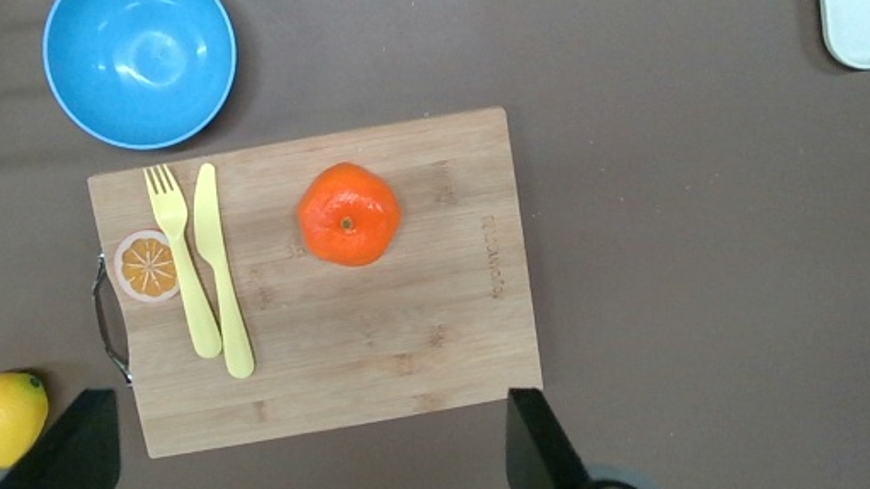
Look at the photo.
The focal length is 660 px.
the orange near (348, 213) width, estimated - 67 mm
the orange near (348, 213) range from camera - 459 mm
